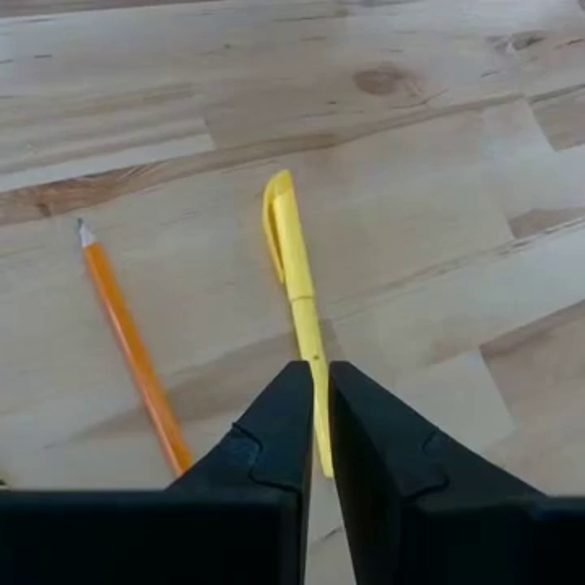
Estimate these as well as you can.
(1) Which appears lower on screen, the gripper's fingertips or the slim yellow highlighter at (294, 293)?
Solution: the gripper's fingertips
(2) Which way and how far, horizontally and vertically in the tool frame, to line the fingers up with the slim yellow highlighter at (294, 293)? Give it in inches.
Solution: left 0.1, down 0.9
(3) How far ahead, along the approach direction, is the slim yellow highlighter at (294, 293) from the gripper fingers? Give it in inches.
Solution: 5.0
